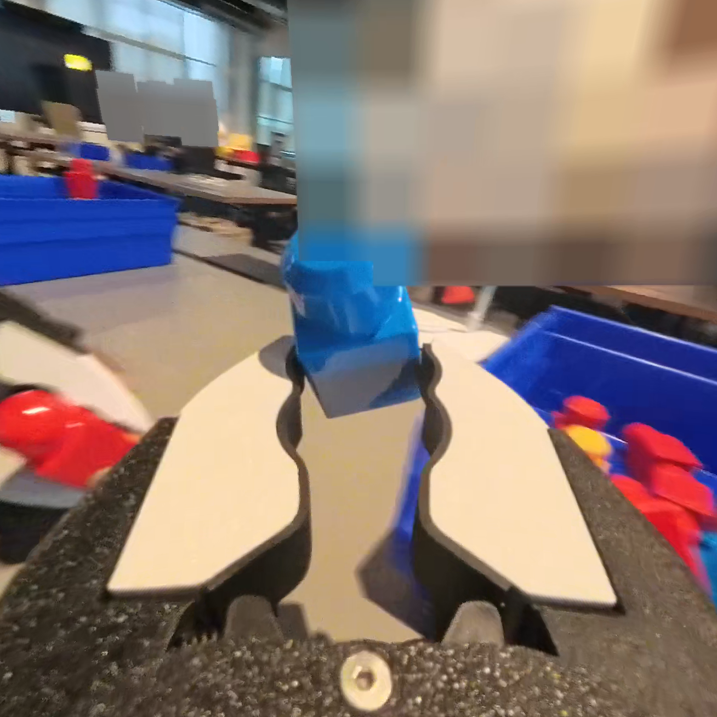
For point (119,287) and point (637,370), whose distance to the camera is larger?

Point (119,287)

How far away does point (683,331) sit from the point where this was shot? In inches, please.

62.3 inches

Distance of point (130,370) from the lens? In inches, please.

16.1 inches

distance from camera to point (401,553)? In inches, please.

8.5 inches

